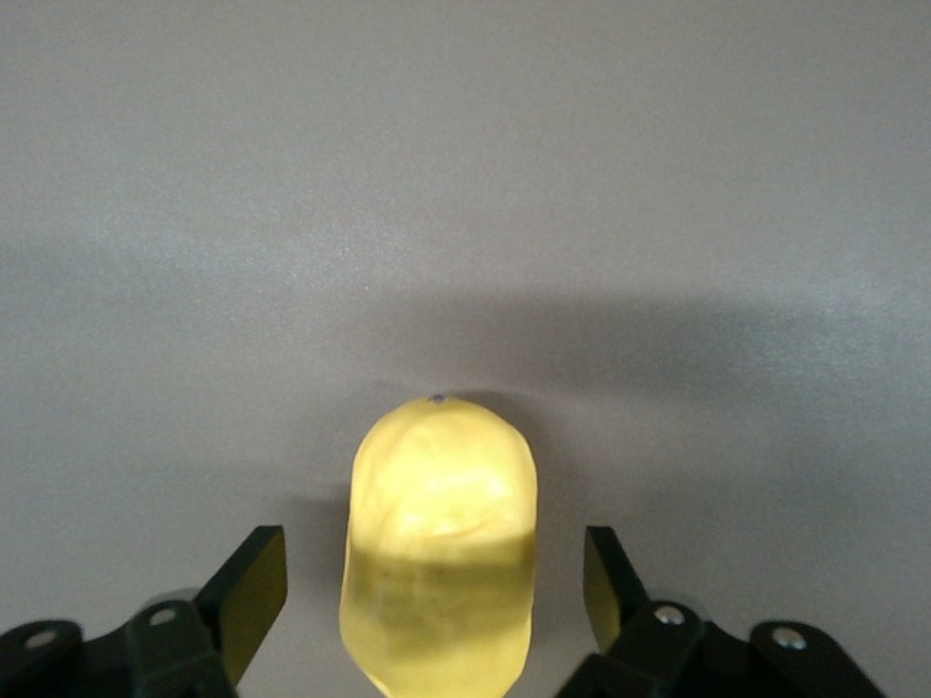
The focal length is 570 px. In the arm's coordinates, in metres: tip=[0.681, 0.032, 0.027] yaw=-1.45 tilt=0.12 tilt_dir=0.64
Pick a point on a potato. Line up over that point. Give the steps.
Potato: at (440, 537)
Going straight down, the gripper lands at: (434, 568)
Gap right in the picture ≈ 0.005 m
Gap up in the picture ≈ 0.019 m
Picture right, in the arm's axes = (cos(yaw), sin(yaw)) = (cos(-1.45), sin(-1.45)) = (0.121, -0.993)
Picture up, in the arm's axes = (-sin(yaw), cos(yaw)) = (0.993, 0.121)
Move = gap right * picture right + gap up * picture up = 0.005 * (0.121, -0.993) + 0.019 * (0.993, 0.121) = (0.019, -0.003) m
New position = tip + move = (0.681, 0.032) + (0.019, -0.003) = (0.700, 0.029) m
Length of the move = sqrt(0.019^2 + (-0.003)^2) = 0.019 m
Already lined up (within 0.02 m)? 0.019 < 0.02, so yes
